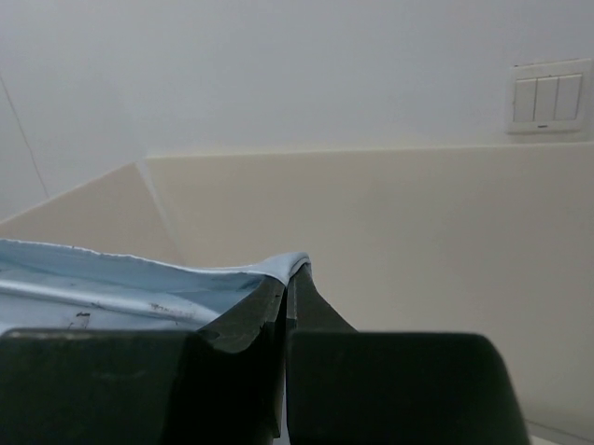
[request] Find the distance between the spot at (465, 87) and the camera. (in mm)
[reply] 492 mm.
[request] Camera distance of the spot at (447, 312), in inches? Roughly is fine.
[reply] 26 in.
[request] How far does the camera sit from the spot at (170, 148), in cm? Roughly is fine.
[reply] 86 cm.
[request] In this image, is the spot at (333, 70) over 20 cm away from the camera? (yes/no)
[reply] Yes.
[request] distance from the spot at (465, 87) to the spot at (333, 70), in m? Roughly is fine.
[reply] 0.20 m.
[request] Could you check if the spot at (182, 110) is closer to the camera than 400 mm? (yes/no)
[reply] No.
